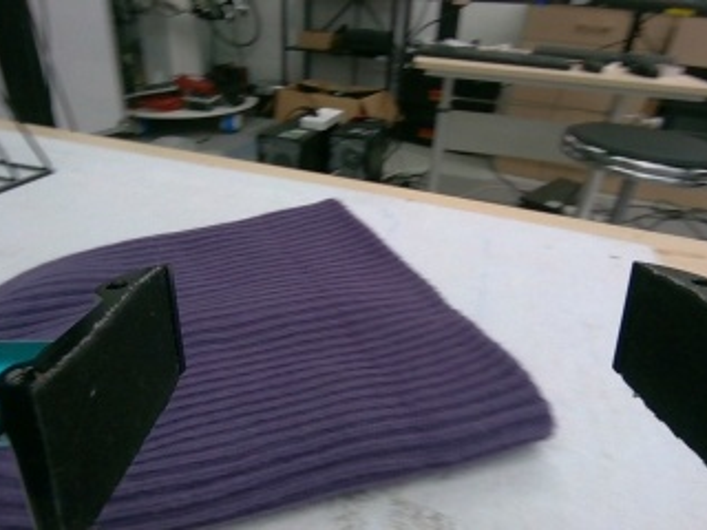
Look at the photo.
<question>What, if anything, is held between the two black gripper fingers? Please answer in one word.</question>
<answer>Nothing</answer>
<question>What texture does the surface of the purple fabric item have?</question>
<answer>Ribbed, with parallel ridges</answer>
<question>How far from the camera would you say the spot at (299, 332) is?</question>
<answer>approx. 22.6 centimetres</answer>
<question>For this photo, is the spot at (652, 367) or the spot at (317, 107) closer to the camera?</question>
<answer>the spot at (652, 367)</answer>
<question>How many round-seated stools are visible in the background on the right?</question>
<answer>One stool</answer>
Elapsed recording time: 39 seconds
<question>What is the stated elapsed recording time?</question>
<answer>39 seconds</answer>
<question>I'd like to know the distance between the spot at (299, 332) and the spot at (317, 107).</question>
<answer>approx. 251.9 centimetres</answer>
